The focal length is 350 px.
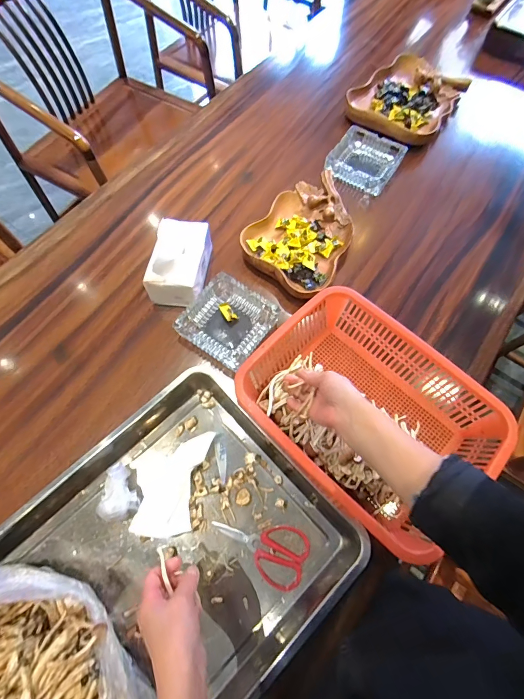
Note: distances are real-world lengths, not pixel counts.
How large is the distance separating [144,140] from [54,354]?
1410 millimetres

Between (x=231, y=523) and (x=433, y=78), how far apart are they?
3.986 ft

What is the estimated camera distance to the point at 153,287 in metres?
0.641

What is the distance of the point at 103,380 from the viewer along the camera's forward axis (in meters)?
0.630

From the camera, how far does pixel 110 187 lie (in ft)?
2.757

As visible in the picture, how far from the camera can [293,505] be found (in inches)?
21.56

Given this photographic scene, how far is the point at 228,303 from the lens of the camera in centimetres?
68.1

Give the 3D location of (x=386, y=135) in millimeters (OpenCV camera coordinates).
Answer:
(312, -535, 868)

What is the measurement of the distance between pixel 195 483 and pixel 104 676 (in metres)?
0.236

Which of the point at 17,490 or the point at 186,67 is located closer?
the point at 17,490

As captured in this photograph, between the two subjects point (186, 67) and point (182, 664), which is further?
point (186, 67)

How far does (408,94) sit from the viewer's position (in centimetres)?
92.5

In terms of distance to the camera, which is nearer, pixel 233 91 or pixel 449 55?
pixel 233 91

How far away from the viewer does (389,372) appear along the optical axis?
64.2cm

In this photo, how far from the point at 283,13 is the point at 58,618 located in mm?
2787

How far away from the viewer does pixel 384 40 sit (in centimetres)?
109.9

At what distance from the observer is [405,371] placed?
2.065 feet

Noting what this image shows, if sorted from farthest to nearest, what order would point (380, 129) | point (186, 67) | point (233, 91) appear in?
1. point (186, 67)
2. point (233, 91)
3. point (380, 129)

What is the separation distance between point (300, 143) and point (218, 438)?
0.778 metres

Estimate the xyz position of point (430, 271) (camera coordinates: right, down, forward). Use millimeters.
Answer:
(359, -165, 737)

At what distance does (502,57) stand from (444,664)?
1534mm

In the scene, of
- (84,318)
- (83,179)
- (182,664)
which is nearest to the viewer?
(182,664)

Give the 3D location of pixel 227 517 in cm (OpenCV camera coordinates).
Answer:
(-5.4, 26.2, 54.2)
